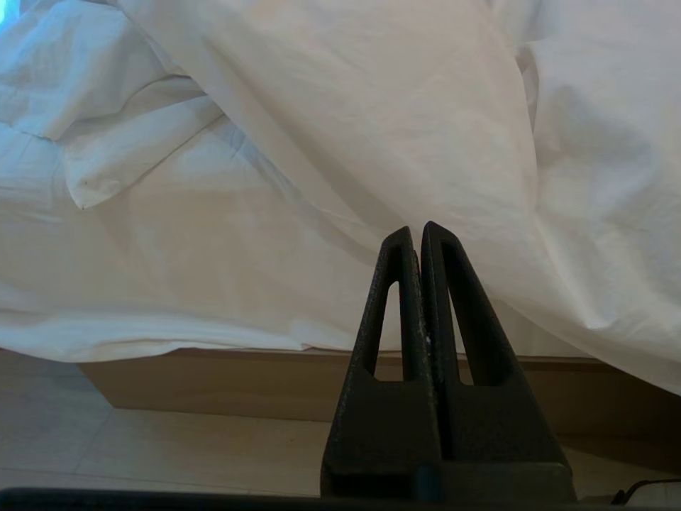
Range to the bed at (220, 380) in centimeters? Tell me briefly. -> 76.6 cm.
depth from camera for point (235, 378)
(in centimeters) Tell me briefly. -> Roughly 75.1 cm from the viewpoint.
quick check: point (111, 309) or point (127, 23) closer to cam? Answer in a sentence. -> That's point (127, 23).
So which is further, point (350, 328) or point (594, 336)? Answer in a sentence. -> The farther one is point (350, 328).
How much distance separates the camera from point (148, 99) in centimeters? Answer in a sentence. -> It's roughly 51.2 cm from the lens.
If I'm looking through this camera, how far away is point (66, 184) in centimeters? Tell me briefly. -> Roughly 47.6 cm from the viewpoint.
